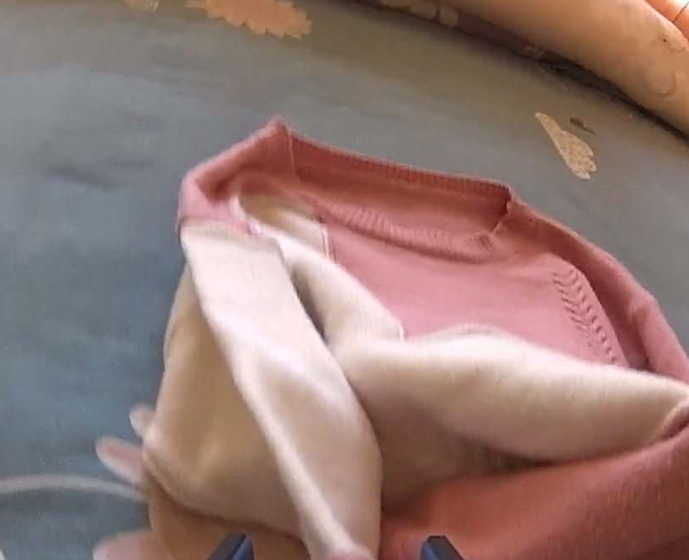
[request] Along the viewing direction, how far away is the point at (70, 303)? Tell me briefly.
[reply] About 28.9 centimeters.
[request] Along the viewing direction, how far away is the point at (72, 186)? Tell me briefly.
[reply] About 35.3 centimeters.
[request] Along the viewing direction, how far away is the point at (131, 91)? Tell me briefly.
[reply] About 45.3 centimeters.
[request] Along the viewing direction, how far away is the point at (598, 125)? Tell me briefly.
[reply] About 79.1 centimeters.
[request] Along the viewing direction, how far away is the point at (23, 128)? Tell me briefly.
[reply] About 38.0 centimeters.
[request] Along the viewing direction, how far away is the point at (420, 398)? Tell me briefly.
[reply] About 19.8 centimeters.
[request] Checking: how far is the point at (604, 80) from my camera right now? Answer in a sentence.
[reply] It's about 92.7 centimeters away.
